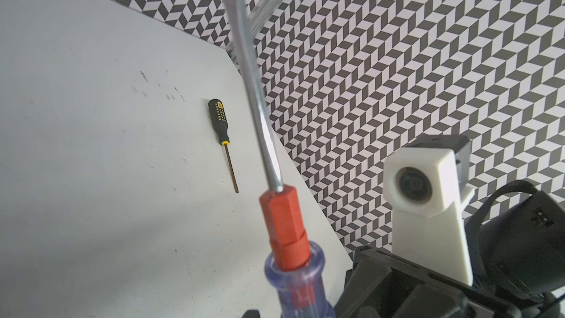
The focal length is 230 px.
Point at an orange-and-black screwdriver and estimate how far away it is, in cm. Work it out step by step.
Position in the image: (216, 109)
Edges: (213, 99), (237, 192)
Size in the image = √((237 - 213)² + (192 - 99)²) = 96 px
Physical size ≈ 18.7 cm
Distance = focal length · physical size / size in the image = 230 · 18.7 / 96 = 44.8 cm
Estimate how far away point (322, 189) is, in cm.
71.7
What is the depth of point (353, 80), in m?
0.623
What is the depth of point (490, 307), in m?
0.121
